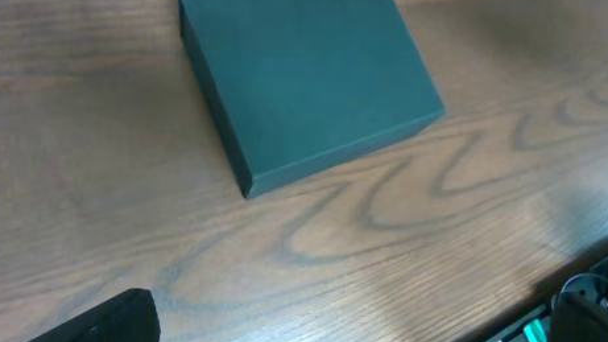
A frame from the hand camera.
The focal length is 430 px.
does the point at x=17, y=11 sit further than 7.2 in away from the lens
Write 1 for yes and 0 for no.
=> 1
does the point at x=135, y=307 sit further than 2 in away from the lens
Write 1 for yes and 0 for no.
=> 1
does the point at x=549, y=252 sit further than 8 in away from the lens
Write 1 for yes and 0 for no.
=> 1
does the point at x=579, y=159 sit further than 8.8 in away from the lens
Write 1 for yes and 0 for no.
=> 1
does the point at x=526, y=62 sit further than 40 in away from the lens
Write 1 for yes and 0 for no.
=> 0
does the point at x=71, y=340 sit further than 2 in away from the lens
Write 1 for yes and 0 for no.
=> 1
